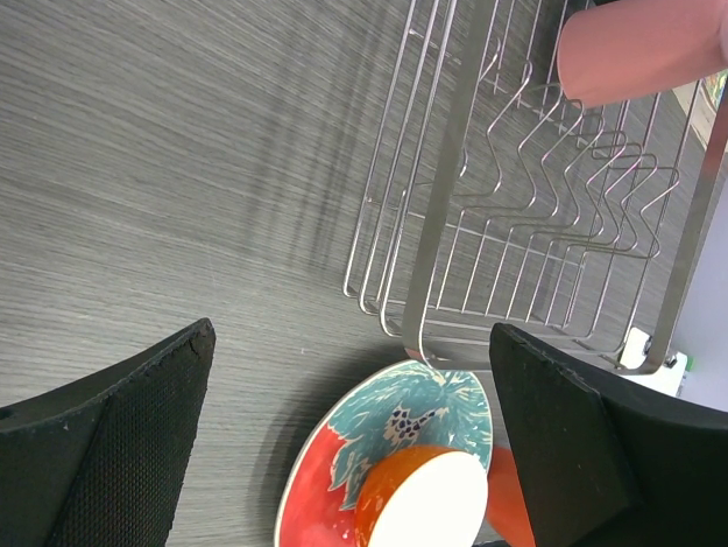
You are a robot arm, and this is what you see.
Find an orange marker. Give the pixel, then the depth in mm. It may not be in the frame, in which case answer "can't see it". can't see it
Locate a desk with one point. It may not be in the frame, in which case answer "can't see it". (168, 167)
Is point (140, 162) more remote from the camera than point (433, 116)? Nope
